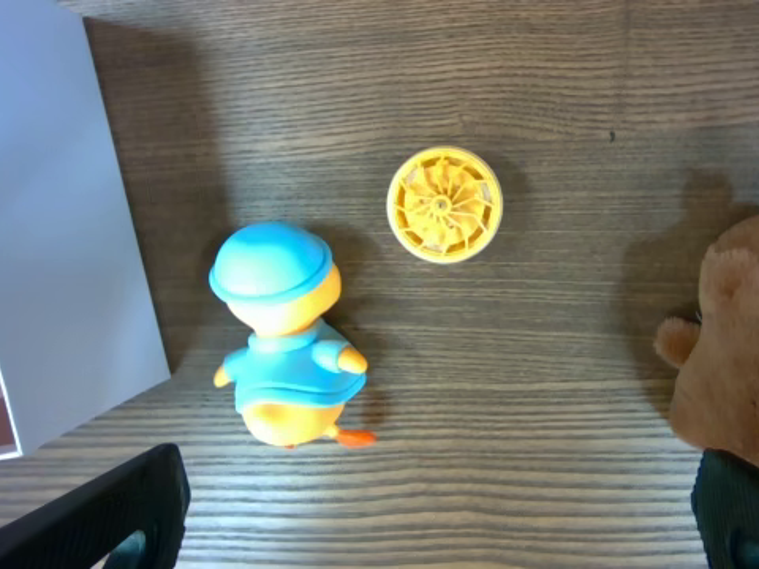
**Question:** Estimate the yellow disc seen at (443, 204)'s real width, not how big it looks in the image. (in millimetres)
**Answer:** 50 millimetres

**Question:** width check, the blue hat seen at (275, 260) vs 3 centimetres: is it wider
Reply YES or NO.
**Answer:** YES

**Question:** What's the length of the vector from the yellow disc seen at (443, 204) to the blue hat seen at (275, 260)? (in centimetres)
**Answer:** 8 centimetres

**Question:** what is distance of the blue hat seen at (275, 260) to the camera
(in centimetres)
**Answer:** 22 centimetres

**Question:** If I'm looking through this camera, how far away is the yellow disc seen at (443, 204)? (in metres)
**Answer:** 0.23 metres

